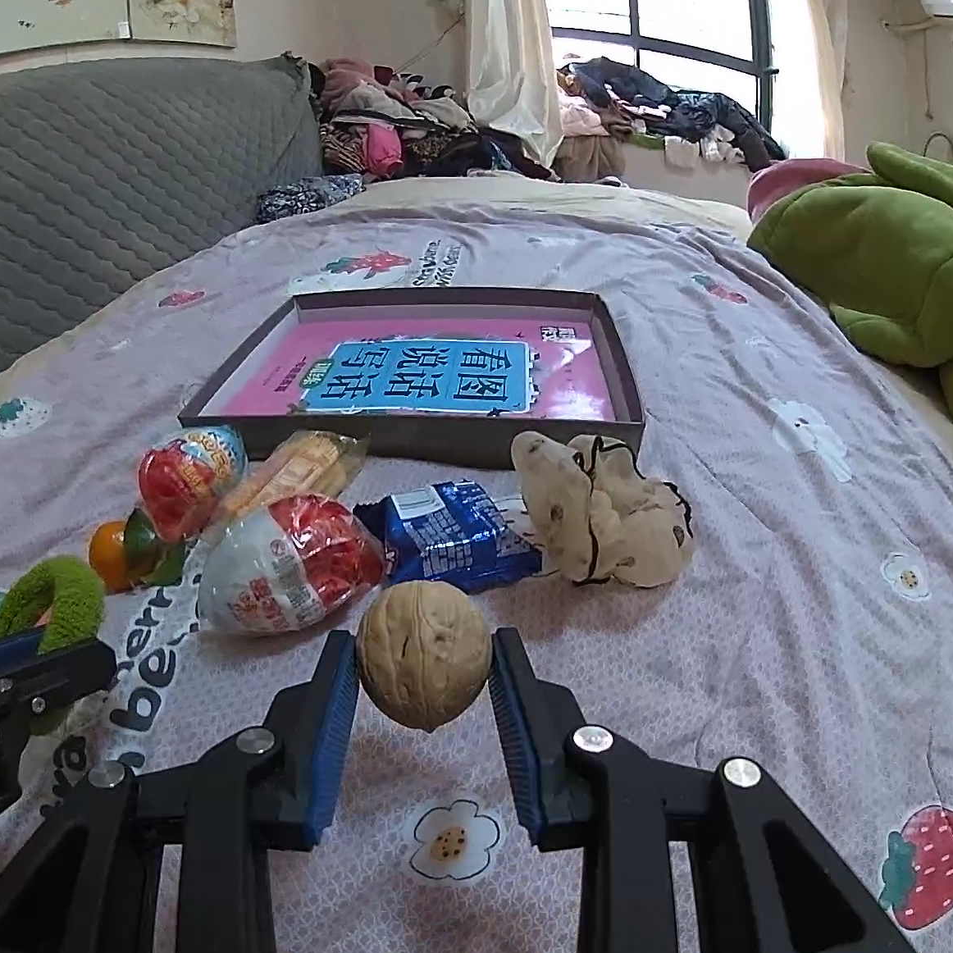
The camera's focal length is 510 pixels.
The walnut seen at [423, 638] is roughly 3.0 centimeters across.
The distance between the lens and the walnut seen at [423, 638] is 10.7 centimeters.
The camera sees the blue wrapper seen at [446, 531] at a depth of 21.3 centimeters.
